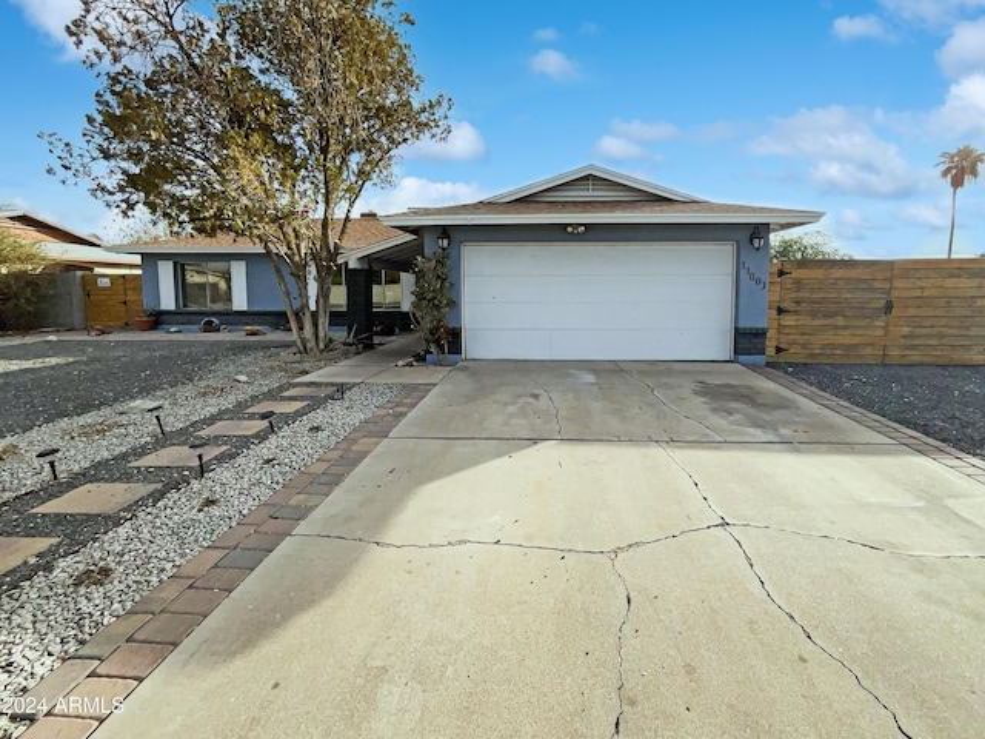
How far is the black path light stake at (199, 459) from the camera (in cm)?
418.0
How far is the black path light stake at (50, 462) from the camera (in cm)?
407.2
